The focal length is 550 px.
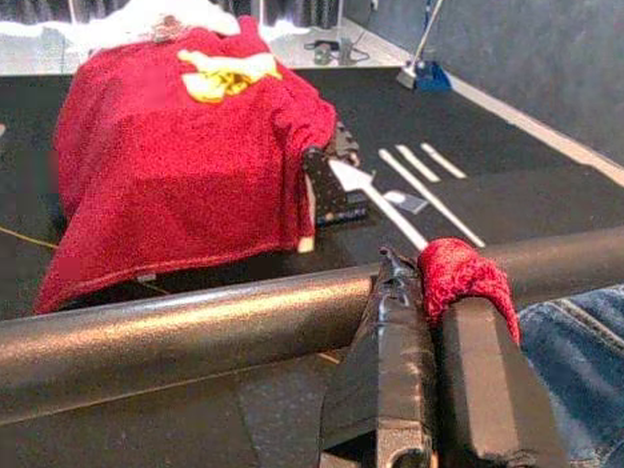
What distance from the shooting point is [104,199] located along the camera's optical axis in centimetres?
117.3

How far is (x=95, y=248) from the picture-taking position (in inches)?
47.38

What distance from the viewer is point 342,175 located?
5.553 feet

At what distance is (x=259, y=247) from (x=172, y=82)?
452mm

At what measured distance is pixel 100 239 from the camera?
119.2 cm

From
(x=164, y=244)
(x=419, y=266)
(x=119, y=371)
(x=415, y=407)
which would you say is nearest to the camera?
(x=415, y=407)

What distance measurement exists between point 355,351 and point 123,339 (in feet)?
0.203

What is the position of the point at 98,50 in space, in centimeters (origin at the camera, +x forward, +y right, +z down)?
(157.0, -60.5, -52.4)

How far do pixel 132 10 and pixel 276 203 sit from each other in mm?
778

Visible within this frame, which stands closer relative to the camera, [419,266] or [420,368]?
[420,368]

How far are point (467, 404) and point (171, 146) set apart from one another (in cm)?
118.6

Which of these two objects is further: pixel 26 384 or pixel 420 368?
pixel 26 384

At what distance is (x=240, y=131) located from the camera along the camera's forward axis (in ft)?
4.066

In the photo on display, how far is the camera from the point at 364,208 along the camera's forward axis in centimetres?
170.0

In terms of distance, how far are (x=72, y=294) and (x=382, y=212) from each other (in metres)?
0.913

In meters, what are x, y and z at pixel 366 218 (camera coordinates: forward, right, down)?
(1.686, 0.170, -0.050)

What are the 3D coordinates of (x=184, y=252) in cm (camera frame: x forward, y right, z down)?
(119.8, -27.3, 4.0)

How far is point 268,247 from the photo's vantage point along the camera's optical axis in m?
1.270

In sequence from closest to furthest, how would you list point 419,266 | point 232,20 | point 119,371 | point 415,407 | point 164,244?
point 415,407
point 419,266
point 119,371
point 164,244
point 232,20

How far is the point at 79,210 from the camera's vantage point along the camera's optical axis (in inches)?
48.54

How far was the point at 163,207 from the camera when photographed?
3.806ft

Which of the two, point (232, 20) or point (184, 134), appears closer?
point (184, 134)

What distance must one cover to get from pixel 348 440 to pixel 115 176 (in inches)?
46.49
